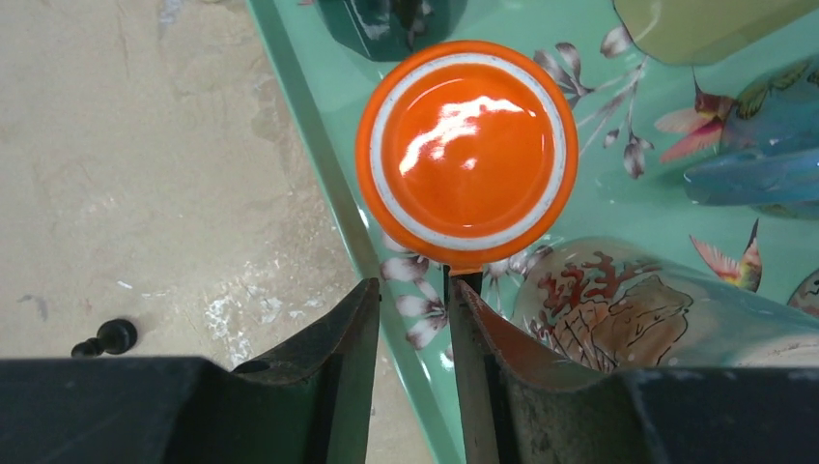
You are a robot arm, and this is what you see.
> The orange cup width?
~78 millimetres.
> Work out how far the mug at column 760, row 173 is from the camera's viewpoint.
~161 millimetres.
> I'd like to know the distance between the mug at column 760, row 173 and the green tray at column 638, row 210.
~74 millimetres.
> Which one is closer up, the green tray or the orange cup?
The orange cup.
